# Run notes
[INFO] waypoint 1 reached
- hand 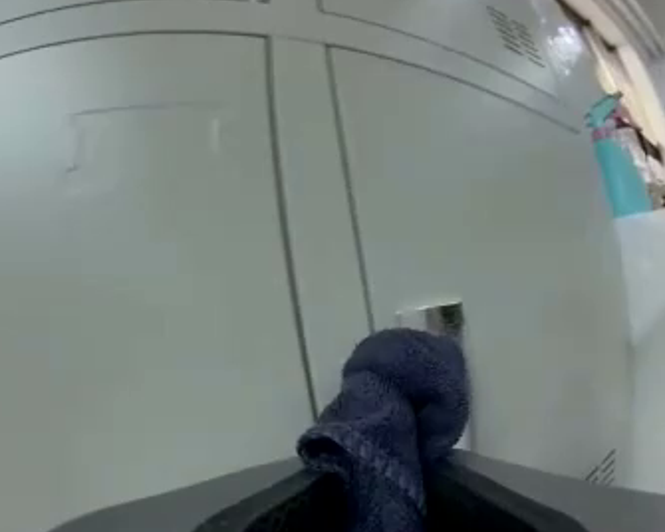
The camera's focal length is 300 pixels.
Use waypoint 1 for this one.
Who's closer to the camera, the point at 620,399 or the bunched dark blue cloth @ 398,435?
The bunched dark blue cloth @ 398,435.
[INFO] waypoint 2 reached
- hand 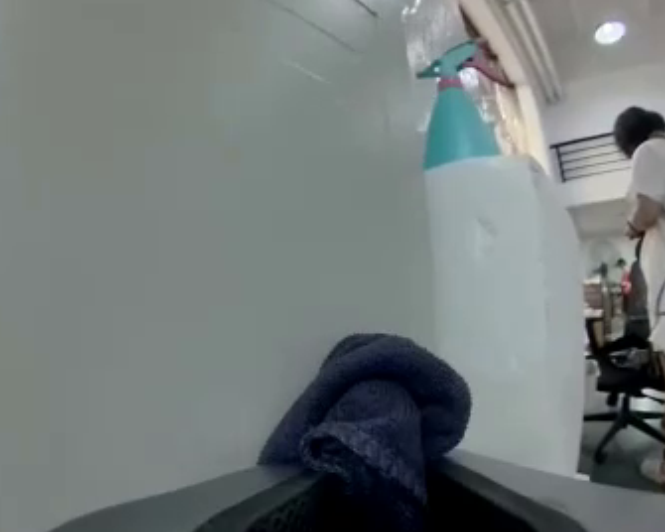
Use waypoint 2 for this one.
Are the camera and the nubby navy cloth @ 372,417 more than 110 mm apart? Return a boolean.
False
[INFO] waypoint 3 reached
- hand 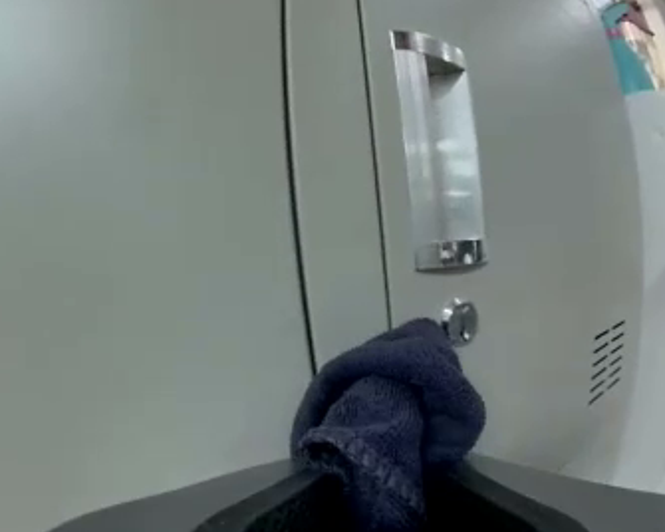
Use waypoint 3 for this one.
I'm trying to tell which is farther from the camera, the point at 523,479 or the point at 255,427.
The point at 255,427.
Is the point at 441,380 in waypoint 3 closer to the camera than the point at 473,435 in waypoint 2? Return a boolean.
True
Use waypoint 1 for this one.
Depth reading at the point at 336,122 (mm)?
146 mm.
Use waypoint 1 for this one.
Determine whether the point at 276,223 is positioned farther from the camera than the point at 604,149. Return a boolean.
False
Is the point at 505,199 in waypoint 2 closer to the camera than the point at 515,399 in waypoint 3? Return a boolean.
False
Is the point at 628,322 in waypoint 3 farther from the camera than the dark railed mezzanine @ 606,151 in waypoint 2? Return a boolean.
False
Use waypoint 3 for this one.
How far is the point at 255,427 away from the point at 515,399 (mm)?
138 mm.
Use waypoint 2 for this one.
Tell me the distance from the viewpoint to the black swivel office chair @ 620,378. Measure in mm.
950 mm.
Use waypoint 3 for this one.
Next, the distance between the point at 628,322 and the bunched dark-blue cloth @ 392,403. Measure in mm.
264 mm.
